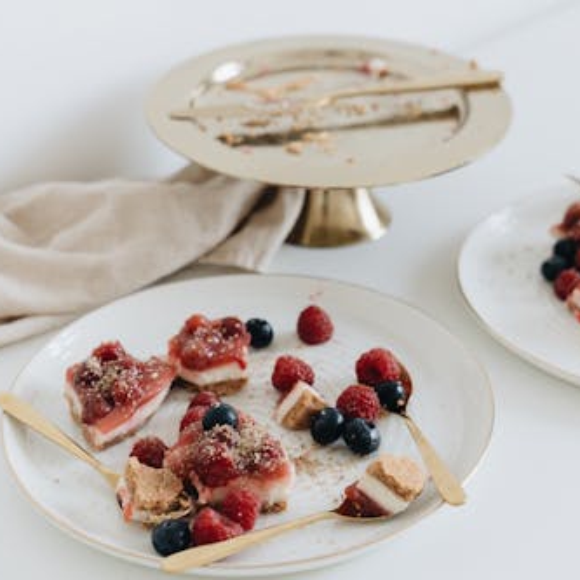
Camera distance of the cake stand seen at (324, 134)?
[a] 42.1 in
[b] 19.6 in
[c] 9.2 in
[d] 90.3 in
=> a
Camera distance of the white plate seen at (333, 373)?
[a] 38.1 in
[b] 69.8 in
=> a
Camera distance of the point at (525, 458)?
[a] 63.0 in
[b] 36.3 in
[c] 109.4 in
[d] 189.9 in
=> b
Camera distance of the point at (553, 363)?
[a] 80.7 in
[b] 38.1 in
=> b
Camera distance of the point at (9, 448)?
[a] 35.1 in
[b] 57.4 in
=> a
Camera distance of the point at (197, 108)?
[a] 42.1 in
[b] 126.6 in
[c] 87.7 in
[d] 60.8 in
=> a
